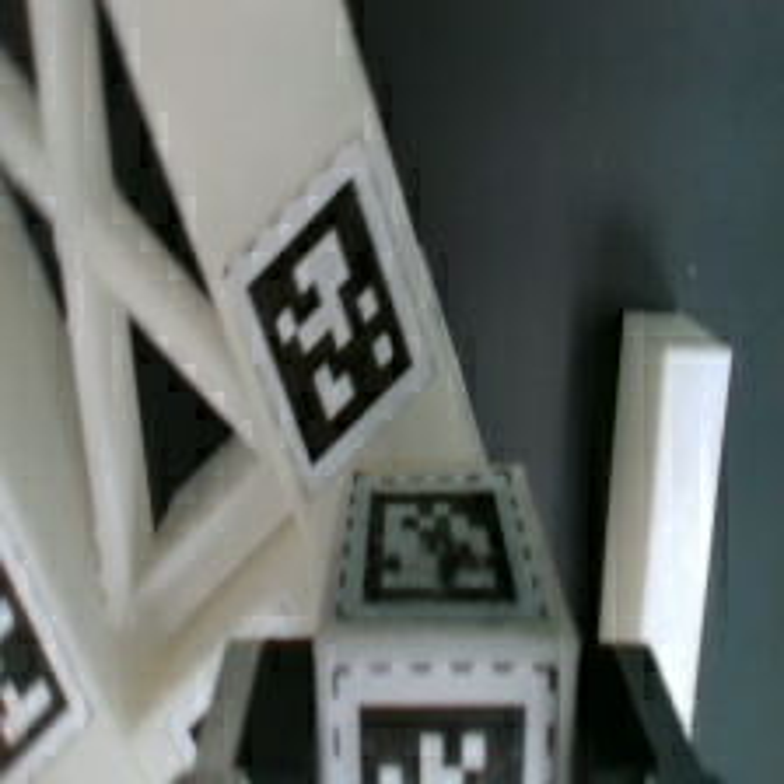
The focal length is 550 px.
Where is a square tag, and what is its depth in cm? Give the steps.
Pixel: (323, 302)
Edges: (254, 350), (403, 289)
Apparent span = √((403 - 254)² + (350 - 289)²) = 161 px
Real span ≈ 2.4 cm
Depth = focal length × real span / apparent span = 550 × 2.4 / 161 = 8.2 cm
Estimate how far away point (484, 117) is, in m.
0.18
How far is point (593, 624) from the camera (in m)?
0.21
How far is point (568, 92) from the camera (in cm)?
18.1
